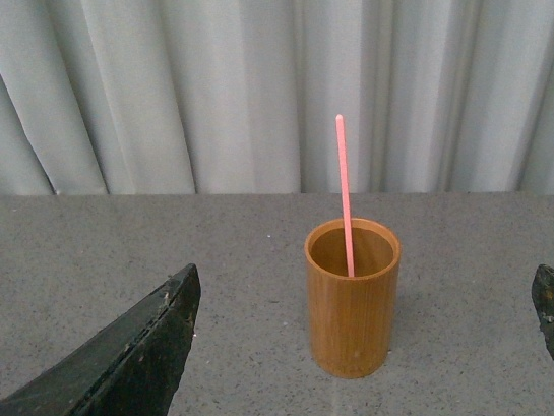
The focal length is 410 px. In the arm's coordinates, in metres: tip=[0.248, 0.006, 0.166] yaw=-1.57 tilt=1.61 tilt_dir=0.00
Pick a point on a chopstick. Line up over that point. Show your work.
Chopstick: at (345, 190)
Spot straight below the gripper: below the picture
Error right in the picture: about 0.006 m
Error up in the picture: about 0.252 m
Picture right, in the arm's axes = (cos(yaw), sin(yaw)) = (cos(-1.57), sin(-1.57)) = (0.001, -1.000)
Picture up, in the arm's axes = (-sin(yaw), cos(yaw)) = (1.000, 0.001)
Move = error right * picture right + error up * picture up = 0.006 * (0.001, -1.000) + 0.252 * (1.000, 0.001) = (0.252, -0.006) m
Target = tip + move = (0.248, 0.006) + (0.252, -0.006) = (0.500, 0.000) m
Distance to move = sqrt(0.252^2 + (-0.006)^2) = 0.252 m
Lined up already (within 0.02 m)? 0.252 >= 0.02, so no
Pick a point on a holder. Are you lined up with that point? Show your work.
Holder: at (351, 301)
Spot straight below the gripper: below the picture
Error right in the picture: about 0.008 m
Error up in the picture: about 0.170 m
Picture right, in the arm's axes = (cos(yaw), sin(yaw)) = (cos(-1.57), sin(-1.57)) = (0.001, -1.000)
Picture up, in the arm's axes = (-sin(yaw), cos(yaw)) = (1.000, 0.001)
Move = error right * picture right + error up * picture up = 0.008 * (0.001, -1.000) + 0.170 * (1.000, 0.001) = (0.170, -0.008) m
Target = tip + move = (0.248, 0.006) + (0.170, -0.008) = (0.418, -0.002) m
Distance to move = sqrt(0.170^2 + (-0.008)^2) = 0.170 m
Lined up (within 0.02 m)? 0.170 >= 0.02, so no
